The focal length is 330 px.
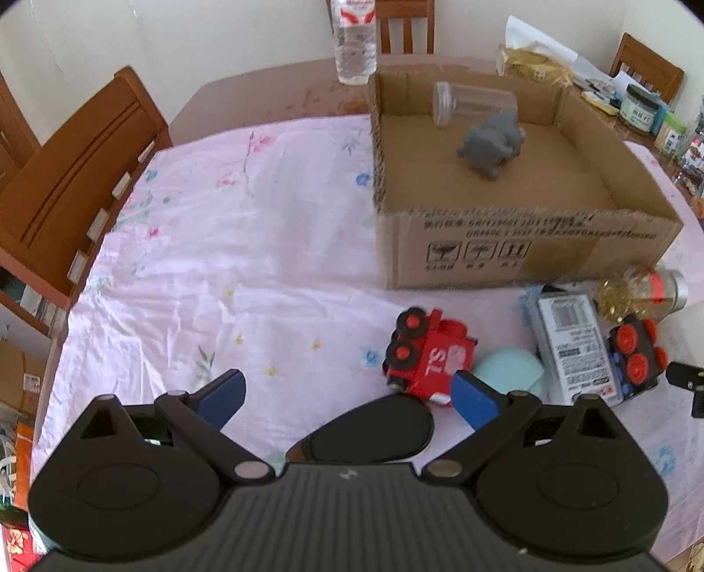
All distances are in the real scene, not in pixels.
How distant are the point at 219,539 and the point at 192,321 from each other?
21.4 centimetres

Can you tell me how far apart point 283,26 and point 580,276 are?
125.7 cm

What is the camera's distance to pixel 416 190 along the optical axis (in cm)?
26.3

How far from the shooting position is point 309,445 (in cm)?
17.2

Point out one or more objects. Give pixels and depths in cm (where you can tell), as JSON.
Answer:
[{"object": "clear jar", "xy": [473, 104]}, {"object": "grey toy animal", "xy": [491, 145], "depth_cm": 23.2}, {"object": "red toy train", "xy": [429, 357], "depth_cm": 17.5}]

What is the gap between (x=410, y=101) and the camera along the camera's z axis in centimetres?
32.8

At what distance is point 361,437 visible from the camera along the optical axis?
17.1 cm

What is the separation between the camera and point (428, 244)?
18.6 centimetres

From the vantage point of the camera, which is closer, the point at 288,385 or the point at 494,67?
the point at 288,385

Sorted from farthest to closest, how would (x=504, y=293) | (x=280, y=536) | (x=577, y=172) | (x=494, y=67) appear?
(x=494, y=67)
(x=577, y=172)
(x=504, y=293)
(x=280, y=536)

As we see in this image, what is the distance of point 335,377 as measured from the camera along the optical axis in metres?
0.202

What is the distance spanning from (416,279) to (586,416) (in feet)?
0.497

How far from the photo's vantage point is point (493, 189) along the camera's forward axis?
0.851 ft

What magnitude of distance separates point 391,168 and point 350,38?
0.270 metres

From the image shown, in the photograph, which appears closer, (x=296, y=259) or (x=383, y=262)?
(x=383, y=262)

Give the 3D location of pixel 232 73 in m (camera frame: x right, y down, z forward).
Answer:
(-0.461, -0.884, 1.027)

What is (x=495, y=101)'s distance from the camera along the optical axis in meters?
0.282

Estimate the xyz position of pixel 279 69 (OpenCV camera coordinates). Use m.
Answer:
(-0.134, -0.441, 0.518)
